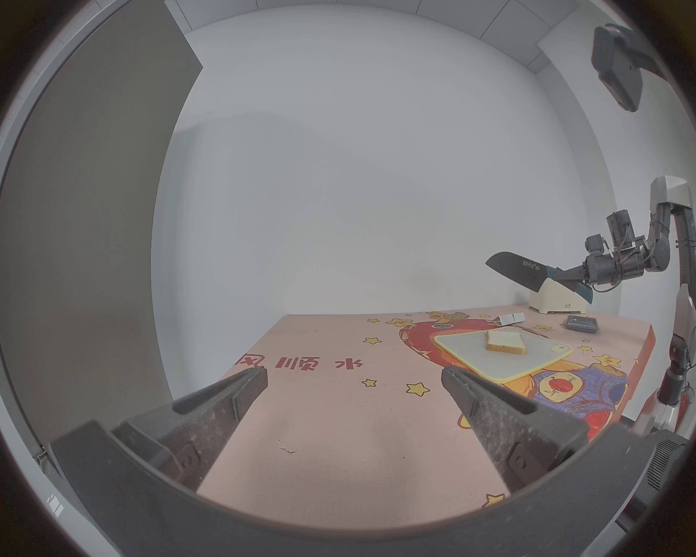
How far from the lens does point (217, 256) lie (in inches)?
22.47

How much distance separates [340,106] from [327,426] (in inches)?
36.72

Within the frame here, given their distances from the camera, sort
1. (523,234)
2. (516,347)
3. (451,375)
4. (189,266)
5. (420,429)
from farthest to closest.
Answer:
1. (523,234)
2. (189,266)
3. (516,347)
4. (420,429)
5. (451,375)

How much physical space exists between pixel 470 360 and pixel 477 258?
0.546 m

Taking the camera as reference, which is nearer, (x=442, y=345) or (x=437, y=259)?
(x=442, y=345)

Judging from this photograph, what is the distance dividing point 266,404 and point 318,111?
0.887 meters

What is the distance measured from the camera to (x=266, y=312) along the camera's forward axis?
0.597m

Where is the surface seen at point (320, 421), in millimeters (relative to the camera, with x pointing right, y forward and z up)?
(-30, 162, -142)

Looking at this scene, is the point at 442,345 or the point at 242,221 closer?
the point at 442,345

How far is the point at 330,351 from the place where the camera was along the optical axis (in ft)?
1.113

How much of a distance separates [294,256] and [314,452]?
1.792 feet

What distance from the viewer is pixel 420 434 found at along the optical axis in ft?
0.456

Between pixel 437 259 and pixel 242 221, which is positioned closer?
pixel 242 221

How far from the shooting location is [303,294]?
0.608m

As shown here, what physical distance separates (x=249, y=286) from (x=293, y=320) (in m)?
0.203

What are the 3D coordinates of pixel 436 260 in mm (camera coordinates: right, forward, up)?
(313, 646, 72)

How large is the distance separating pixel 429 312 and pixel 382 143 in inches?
25.44

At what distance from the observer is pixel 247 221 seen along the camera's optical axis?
576 mm

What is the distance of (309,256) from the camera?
1.979 ft

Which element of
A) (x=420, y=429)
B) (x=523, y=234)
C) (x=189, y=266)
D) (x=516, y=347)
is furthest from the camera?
(x=523, y=234)

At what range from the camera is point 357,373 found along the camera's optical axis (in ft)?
0.855

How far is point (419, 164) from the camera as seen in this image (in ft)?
2.043

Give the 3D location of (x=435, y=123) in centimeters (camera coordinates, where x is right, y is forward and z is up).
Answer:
(36.1, 62.1, 66.7)
